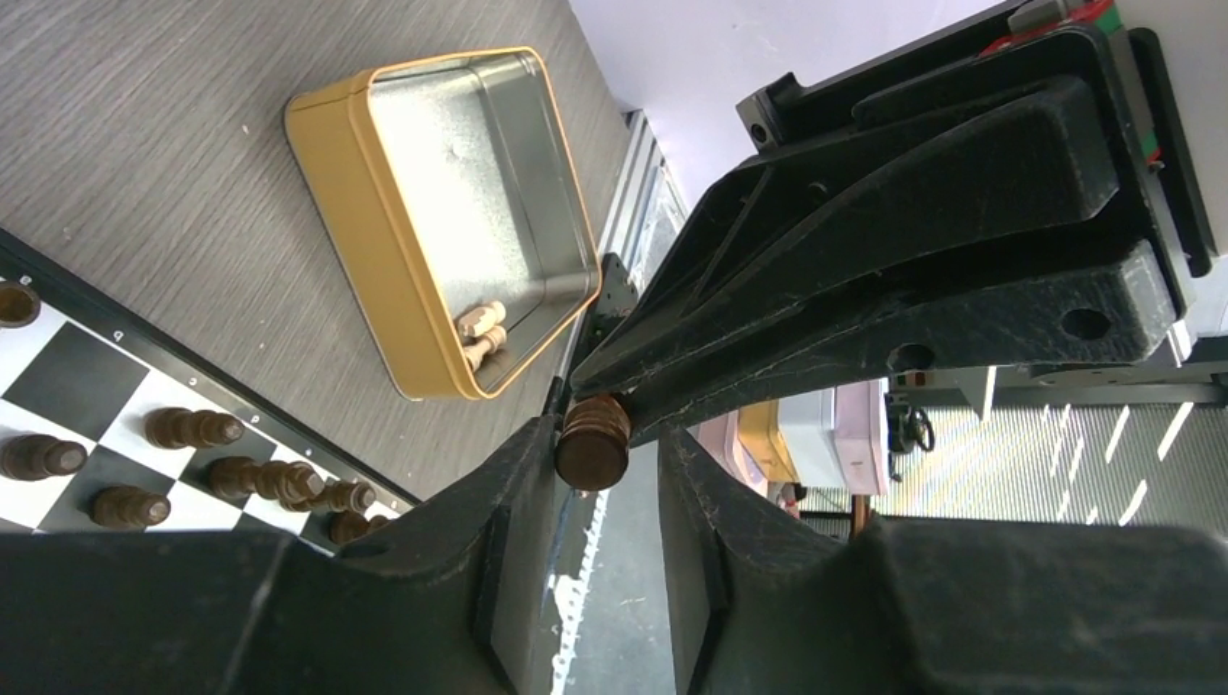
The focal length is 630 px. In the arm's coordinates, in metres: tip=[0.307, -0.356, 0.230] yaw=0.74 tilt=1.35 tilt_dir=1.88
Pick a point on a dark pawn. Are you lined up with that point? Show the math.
Dark pawn: pixel (39, 456)
Where the gripper would land if lowered vertically: (596, 425)
Error right in the picture: about -0.037 m
Error up in the picture: about -0.004 m
Picture right, in the arm's axes = (cos(yaw), sin(yaw)) = (cos(0.74), sin(0.74)) = (0.738, 0.674)
Picture up, in the arm's axes = (-sin(yaw), cos(yaw)) = (-0.674, 0.738)
Move = error right * picture right + error up * picture up = -0.037 * (0.738, 0.674) + (-0.004) * (-0.674, 0.738) = (-0.025, -0.028) m
New position = tip + move = (0.307, -0.356) + (-0.025, -0.028) = (0.282, -0.384) m
Distance to move = sqrt((-0.025)^2 + (-0.028)^2) = 0.038 m
Lined up (within 0.02 m)? 0.038 >= 0.02, so no
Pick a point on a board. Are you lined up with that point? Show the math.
Board: pixel (96, 368)
Where the gripper would land if lowered vertically: (596, 425)
Error right in the picture: about -0.024 m
Error up in the picture: about 0.027 m
Picture right, in the arm's axes = (cos(yaw), sin(yaw)) = (cos(0.74), sin(0.74)) = (0.738, 0.674)
Picture up, in the arm's axes = (-sin(yaw), cos(yaw)) = (-0.674, 0.738)
Move = error right * picture right + error up * picture up = -0.024 * (0.738, 0.674) + 0.027 * (-0.674, 0.738) = (-0.036, 0.004) m
New position = tip + move = (0.307, -0.356) + (-0.036, 0.004) = (0.271, -0.352) m
Distance to move = sqrt((-0.036)^2 + 0.004^2) = 0.036 m
Lined up (within 0.02 m)? 0.036 >= 0.02, so no
